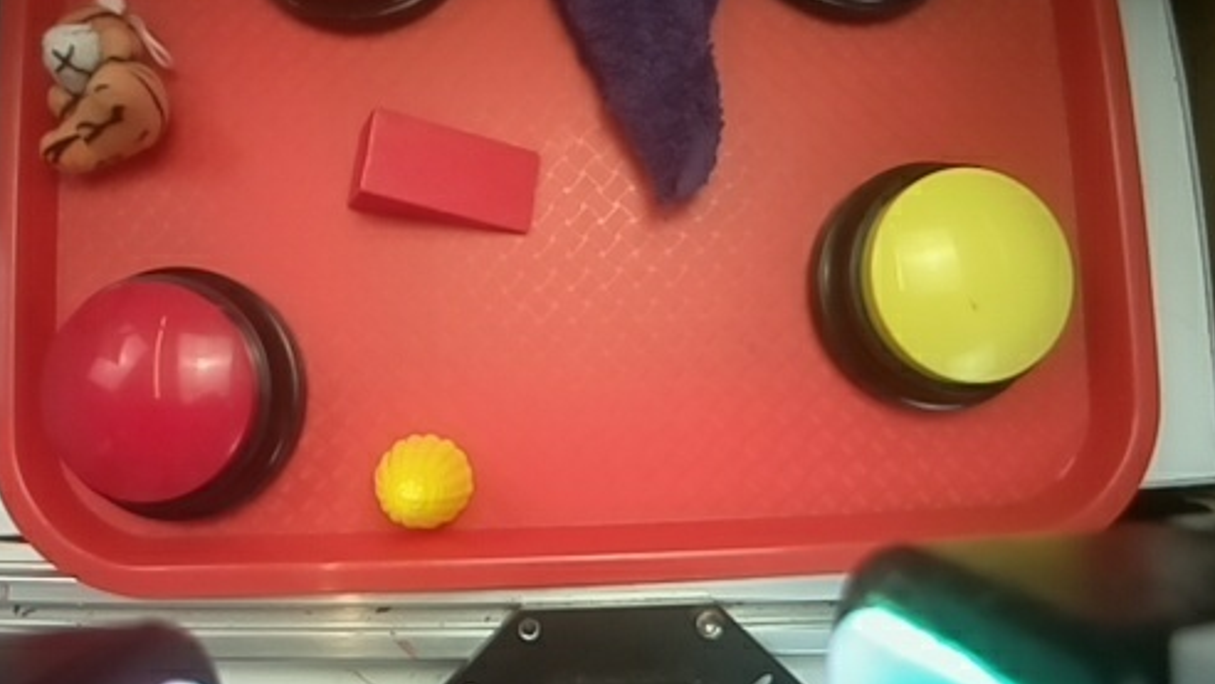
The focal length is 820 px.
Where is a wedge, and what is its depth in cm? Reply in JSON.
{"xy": [445, 176], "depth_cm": 27.5}
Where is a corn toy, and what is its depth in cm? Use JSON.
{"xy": [425, 480], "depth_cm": 26.0}
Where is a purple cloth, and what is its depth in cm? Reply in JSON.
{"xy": [650, 50], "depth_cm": 26.5}
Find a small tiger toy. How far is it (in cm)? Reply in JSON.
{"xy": [107, 82], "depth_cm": 26.9}
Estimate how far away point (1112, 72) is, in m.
0.279
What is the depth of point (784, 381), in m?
0.285
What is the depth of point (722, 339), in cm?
28.5
